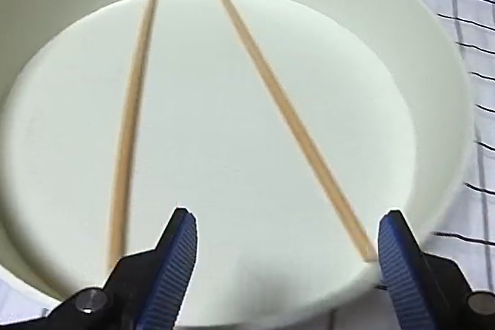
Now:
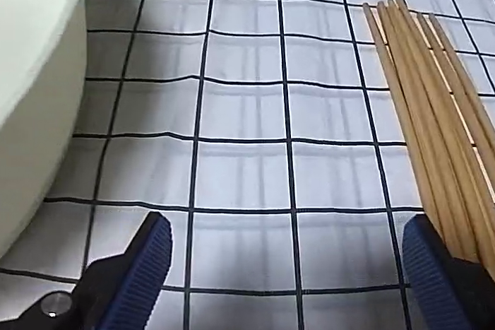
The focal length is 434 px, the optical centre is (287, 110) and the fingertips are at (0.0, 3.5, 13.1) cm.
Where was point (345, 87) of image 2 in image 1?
out of view
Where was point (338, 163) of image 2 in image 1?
out of view
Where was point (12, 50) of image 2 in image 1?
[352, 101]
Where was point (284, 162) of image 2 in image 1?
out of view
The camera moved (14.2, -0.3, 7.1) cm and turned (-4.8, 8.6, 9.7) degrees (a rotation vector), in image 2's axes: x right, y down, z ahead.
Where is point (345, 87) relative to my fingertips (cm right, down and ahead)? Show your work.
Match in image 1: out of view, so can't triangulate
Estimated depth ≈ 25.2 cm
Right of the camera = (x − centre x) × depth ÷ focal length = (345 − 287) × 25.2 ÷ 434 = 3.4 cm
Down from the camera = (y − centre y) × depth ÷ focal length = (87 − 110) × 25.2 ÷ 434 = -1.3 cm
From the fingertips = (right, down, depth) − fingertips = (3.4, -1.3, 25.2) − (0.0, 3.5, 13.1) = (3.4, -4.8, 12.1) cm
Between the fingers? no
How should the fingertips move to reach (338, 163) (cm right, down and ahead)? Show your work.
Match in image 1: out of view, so can't triangulate
Estimated depth ≈ 21.9 cm
Right of the camera = (x − centre x) × depth ÷ focal length = (338 − 287) × 21.9 ÷ 434 = 2.6 cm
Down from the camera = (y − centre y) × depth ÷ focal length = (163 − 110) × 21.9 ÷ 434 = 2.7 cm
From the fingertips = (right, down, depth) − fingertips = (2.6, 2.7, 21.9) − (0.0, 3.5, 13.1) = (2.6, -0.8, 8.8) cm
Between the fingers? no
